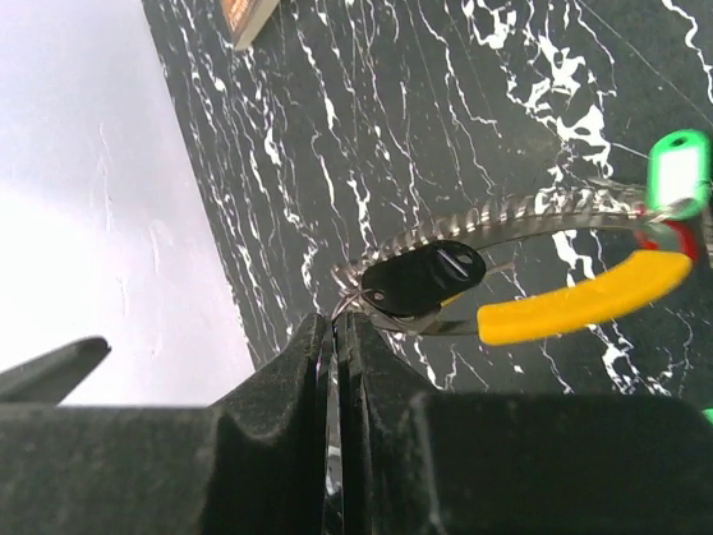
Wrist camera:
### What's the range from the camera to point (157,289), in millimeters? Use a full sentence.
The camera is separated from point (157,289) by 759 mm.

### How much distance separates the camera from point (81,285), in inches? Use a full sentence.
Point (81,285) has a depth from the camera of 27.7 in.

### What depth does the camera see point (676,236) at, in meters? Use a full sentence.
Point (676,236) has a depth from the camera of 0.225 m.

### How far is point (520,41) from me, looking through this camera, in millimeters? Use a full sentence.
The distance between the lens and point (520,41) is 296 mm.

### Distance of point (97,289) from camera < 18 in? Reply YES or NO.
NO

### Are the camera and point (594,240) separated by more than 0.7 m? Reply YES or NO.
NO

